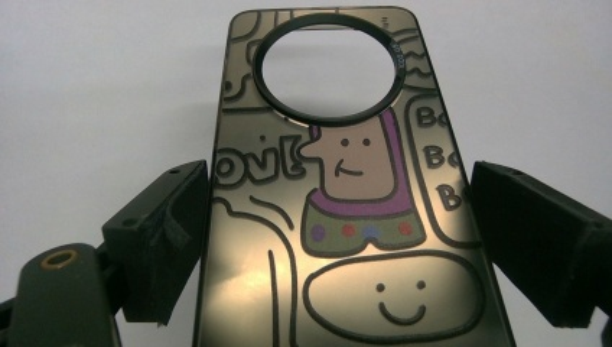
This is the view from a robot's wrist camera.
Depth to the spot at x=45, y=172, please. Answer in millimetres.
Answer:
I'd estimate 132 millimetres.
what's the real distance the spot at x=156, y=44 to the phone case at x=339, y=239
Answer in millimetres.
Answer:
About 162 millimetres, straight-line.
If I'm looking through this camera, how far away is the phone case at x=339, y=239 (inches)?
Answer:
Its depth is about 3.1 inches.
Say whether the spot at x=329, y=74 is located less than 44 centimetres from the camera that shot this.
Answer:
yes
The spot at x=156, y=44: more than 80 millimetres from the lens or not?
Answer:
yes
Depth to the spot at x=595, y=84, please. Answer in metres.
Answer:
The spot at x=595, y=84 sits about 0.245 metres away.
